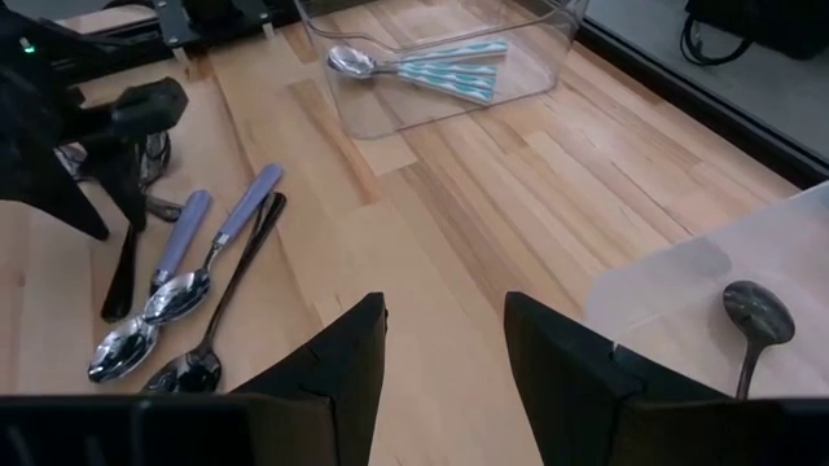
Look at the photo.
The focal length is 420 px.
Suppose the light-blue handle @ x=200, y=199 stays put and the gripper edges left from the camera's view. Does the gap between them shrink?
yes
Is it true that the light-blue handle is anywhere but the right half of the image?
yes
